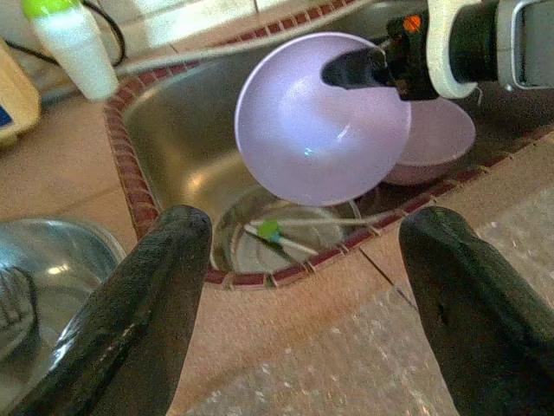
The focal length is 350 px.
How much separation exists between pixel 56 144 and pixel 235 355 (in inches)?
10.64

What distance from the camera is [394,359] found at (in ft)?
0.46

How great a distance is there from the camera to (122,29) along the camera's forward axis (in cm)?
41.6

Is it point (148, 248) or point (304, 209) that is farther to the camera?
point (304, 209)

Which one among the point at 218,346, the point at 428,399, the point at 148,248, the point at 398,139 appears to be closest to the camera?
the point at 148,248

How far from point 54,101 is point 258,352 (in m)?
0.37

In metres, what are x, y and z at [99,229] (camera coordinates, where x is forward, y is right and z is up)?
(0.180, -0.096, -0.011)

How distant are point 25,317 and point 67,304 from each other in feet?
0.07

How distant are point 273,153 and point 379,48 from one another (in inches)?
5.52

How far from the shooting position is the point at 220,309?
0.17 metres

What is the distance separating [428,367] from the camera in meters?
0.13

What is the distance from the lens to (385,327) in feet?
0.48

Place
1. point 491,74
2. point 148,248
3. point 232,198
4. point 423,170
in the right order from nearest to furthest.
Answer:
point 148,248
point 491,74
point 423,170
point 232,198

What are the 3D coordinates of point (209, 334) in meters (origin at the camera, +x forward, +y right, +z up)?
(0.159, -0.033, -0.058)

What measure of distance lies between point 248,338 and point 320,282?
0.04 meters

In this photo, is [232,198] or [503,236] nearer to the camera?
[503,236]

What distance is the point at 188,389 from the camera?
144 mm

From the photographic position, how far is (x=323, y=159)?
352 mm

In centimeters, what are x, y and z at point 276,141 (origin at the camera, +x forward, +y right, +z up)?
(34.0, -0.6, 6.5)

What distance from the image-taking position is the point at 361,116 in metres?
0.34

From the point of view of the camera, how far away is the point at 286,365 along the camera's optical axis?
144 millimetres

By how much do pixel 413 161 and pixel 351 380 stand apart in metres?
0.30

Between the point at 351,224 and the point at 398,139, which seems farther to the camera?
the point at 351,224
